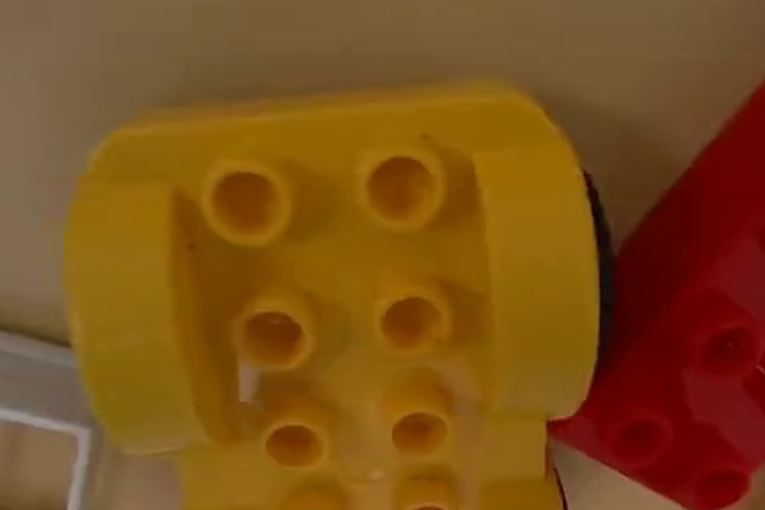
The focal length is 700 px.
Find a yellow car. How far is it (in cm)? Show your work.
Position in the image: (348, 294)
Edge pixels: (91, 405), (592, 374)
Size in the image = sqrt((592 - 91)^2 + (405 - 374)^2) = 502 px
Real size ≈ 5.6 cm
Distance from the camera = focal length * real size / size in the image = 700 * 5.6 / 502 = 7.8 cm
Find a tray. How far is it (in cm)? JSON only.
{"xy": [322, 7], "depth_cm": 8.4}
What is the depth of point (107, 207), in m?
0.070
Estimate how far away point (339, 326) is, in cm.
8.0
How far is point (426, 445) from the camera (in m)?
0.087
